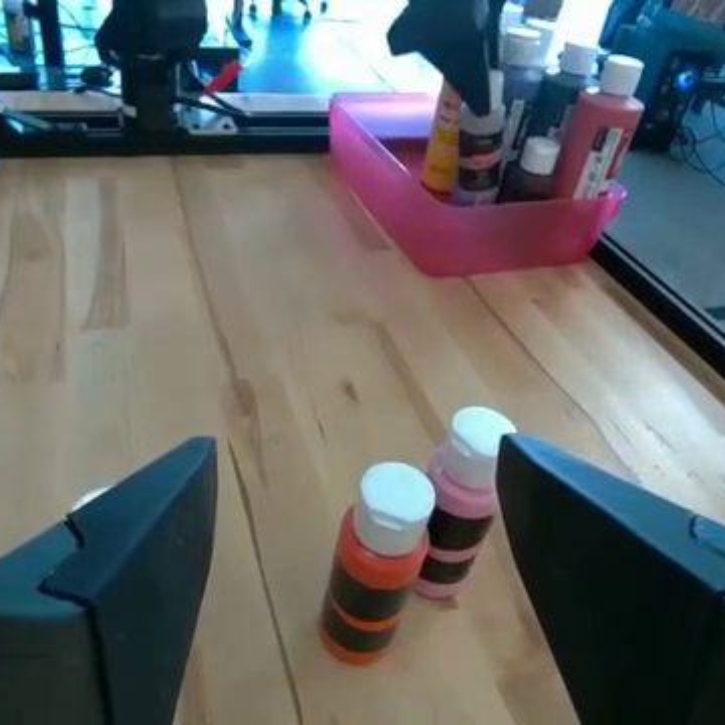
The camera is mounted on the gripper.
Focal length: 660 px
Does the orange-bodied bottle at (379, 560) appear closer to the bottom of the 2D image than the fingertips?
Yes.
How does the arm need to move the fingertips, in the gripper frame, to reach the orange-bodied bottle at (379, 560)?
0.6 inches to the right / 3.8 inches down / 3.9 inches forward.
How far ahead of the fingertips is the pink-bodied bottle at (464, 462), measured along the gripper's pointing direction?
5.1 inches.
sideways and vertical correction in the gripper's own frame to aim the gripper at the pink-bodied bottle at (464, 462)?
1.9 inches to the right / 2.9 inches down.
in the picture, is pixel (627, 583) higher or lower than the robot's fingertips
Lower.
